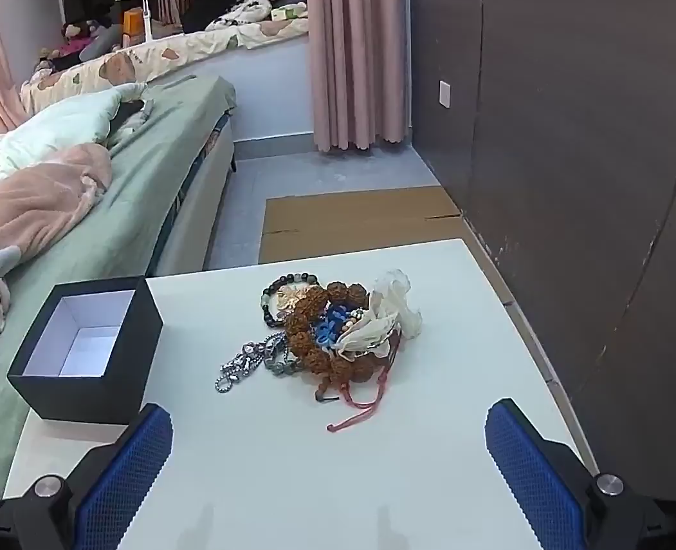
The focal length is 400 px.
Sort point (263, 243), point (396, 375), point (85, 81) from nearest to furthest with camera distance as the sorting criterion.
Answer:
point (396, 375)
point (263, 243)
point (85, 81)

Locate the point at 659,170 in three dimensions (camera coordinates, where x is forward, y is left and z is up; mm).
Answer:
(445, -497, 165)

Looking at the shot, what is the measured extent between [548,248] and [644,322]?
13.17 inches

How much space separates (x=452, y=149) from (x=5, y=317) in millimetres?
1386

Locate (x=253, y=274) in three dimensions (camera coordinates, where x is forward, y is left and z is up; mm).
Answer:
(411, 89, 1)

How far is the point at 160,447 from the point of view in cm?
9.4

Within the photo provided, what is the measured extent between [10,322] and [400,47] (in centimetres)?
167.4

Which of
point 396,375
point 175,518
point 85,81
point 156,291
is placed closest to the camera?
point 175,518

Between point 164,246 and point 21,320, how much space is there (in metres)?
0.44

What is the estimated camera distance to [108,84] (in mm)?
1503

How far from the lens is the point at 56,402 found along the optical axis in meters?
0.25

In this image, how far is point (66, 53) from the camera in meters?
1.74

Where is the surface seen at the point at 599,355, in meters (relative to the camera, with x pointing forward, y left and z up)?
(0.639, -0.512, -0.151)

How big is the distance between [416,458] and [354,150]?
1772 millimetres

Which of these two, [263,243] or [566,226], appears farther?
[263,243]

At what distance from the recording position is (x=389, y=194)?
1.49 meters

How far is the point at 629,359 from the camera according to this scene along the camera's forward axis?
1.801 feet

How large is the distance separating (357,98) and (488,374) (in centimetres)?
154.7

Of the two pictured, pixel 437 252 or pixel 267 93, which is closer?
pixel 437 252

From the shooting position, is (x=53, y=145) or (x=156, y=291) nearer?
(x=156, y=291)

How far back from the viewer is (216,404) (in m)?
0.29

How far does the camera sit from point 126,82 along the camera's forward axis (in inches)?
59.57

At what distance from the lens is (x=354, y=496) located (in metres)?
0.23
